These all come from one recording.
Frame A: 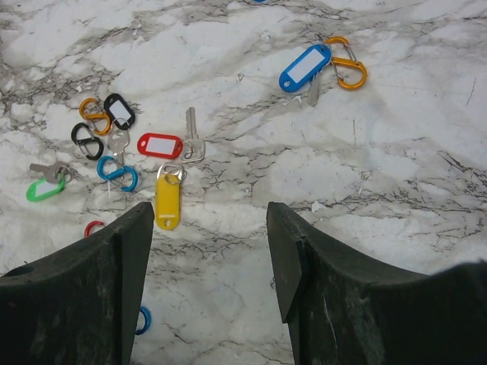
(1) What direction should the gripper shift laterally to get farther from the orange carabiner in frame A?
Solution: Right
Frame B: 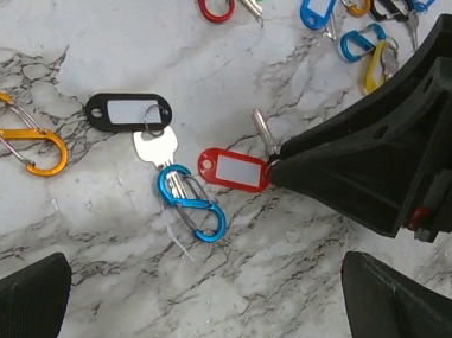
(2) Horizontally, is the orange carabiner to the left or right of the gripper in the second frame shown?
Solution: Left
